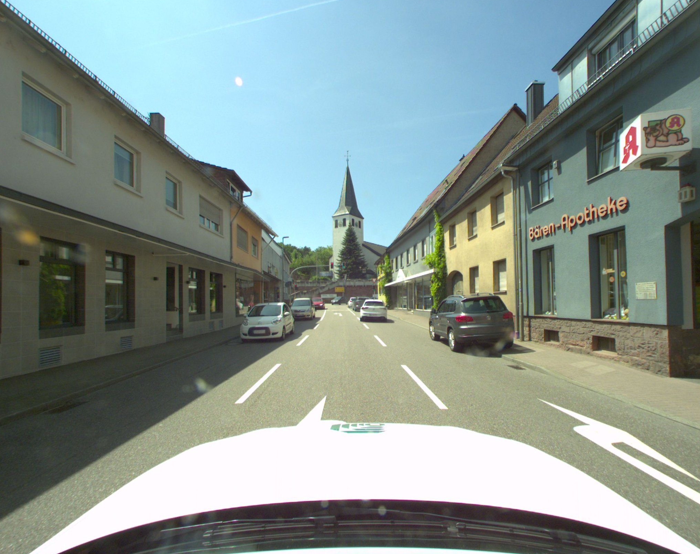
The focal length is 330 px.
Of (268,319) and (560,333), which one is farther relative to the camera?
(268,319)

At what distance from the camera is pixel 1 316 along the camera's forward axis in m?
2.32

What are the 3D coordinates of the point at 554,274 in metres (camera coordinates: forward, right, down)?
(10.09, 6.19, -0.06)

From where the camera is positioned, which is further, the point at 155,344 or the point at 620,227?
the point at 155,344

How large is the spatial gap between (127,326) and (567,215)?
1286 centimetres

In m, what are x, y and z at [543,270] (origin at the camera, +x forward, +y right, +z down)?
(10.83, 6.28, -0.19)

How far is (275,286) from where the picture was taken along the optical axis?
123ft

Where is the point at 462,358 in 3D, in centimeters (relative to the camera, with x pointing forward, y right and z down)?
(870, 298, 214)

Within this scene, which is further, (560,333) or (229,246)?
(229,246)

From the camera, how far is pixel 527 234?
36.7 feet

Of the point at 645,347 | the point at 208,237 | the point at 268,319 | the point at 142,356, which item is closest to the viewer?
the point at 645,347

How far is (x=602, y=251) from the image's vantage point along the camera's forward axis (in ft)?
27.7

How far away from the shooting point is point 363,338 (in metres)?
12.4

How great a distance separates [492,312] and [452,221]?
10303mm

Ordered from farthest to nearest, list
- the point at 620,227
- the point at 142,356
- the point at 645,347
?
the point at 142,356 → the point at 620,227 → the point at 645,347

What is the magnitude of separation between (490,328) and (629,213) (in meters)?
4.05

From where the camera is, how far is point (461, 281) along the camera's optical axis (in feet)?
59.1

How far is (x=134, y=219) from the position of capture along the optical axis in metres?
10.4

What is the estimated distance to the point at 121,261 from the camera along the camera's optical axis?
10.1m

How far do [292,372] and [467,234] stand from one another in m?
12.3

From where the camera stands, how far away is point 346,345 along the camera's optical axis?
10.4 metres

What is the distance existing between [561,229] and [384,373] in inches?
268

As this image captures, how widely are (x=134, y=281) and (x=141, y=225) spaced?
1.83 meters
